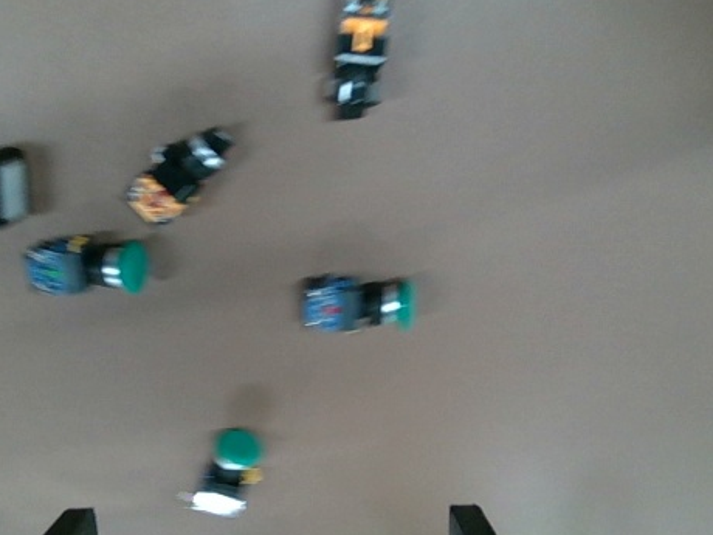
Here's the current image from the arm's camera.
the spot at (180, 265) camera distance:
0.444 meters.
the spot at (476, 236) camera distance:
0.451 meters.
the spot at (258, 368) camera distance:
0.484 meters.
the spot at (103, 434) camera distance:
0.501 meters.
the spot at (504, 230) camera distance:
0.450 meters.
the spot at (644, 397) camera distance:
0.518 meters.
